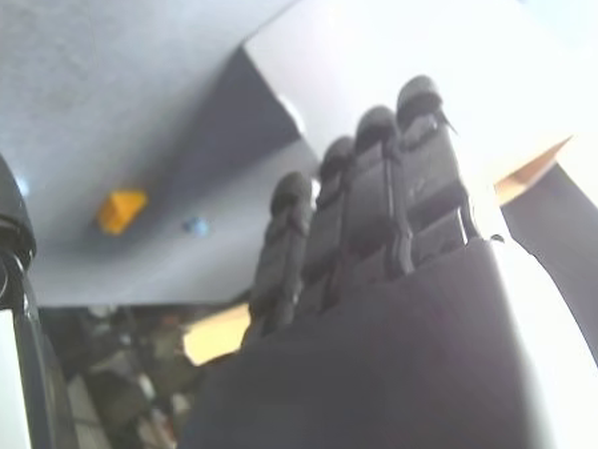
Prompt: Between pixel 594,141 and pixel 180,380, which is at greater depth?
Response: Pixel 180,380.

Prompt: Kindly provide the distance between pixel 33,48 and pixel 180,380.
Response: 99.7 in.

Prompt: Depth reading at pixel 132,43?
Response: 9.9 in.

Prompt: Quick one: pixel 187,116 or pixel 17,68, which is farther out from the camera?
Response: Pixel 187,116.

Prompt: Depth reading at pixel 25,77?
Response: 9.1 in.

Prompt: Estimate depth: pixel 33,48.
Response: 8.7 in.

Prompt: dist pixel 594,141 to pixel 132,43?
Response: 19.2 in.

